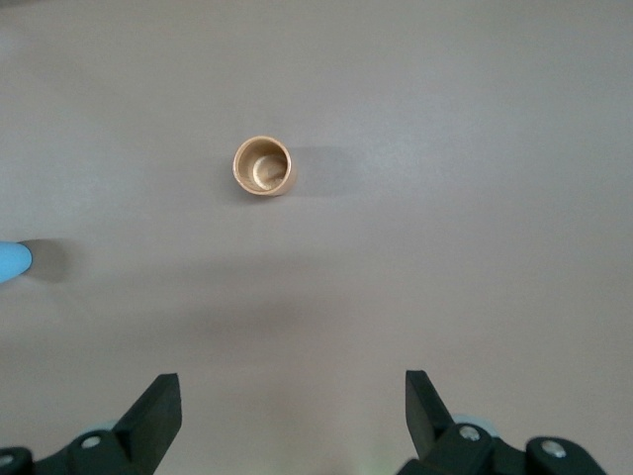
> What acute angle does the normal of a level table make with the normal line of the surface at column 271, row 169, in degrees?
15 deg.
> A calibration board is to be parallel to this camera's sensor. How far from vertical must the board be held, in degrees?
83 deg.
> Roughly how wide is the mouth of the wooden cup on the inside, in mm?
73 millimeters.
